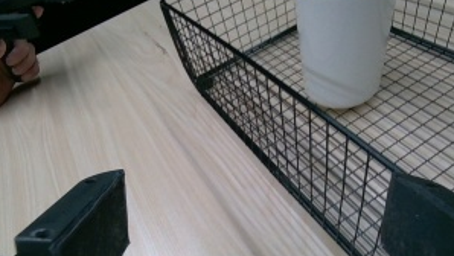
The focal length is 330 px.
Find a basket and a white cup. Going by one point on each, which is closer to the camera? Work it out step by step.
Basket: at (447, 127), depth ≈ 25.5 cm
White cup: at (345, 6), depth ≈ 21.4 cm
Comparison: 21.4 < 25.5
Answer: white cup
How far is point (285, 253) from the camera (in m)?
0.23
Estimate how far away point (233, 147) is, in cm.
30.4
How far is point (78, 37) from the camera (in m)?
0.55
